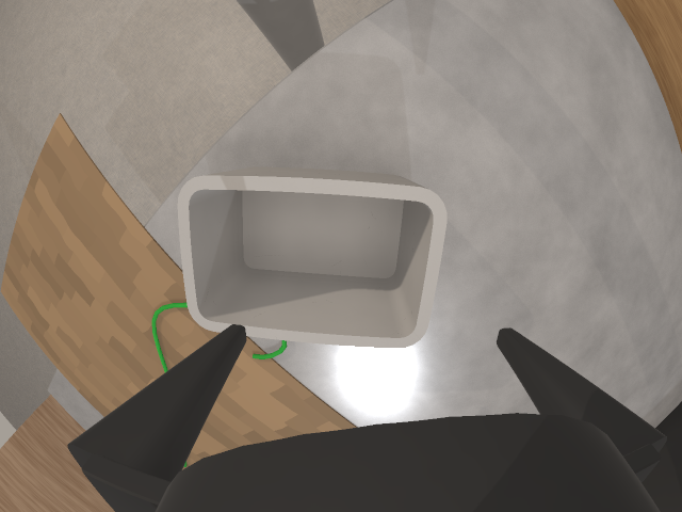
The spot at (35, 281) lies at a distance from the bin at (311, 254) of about 37.0 centimetres.
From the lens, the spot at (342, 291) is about 21.9 centimetres away.
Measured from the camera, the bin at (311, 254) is 24.3 centimetres away.
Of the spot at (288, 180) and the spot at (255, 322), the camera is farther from the spot at (255, 322).
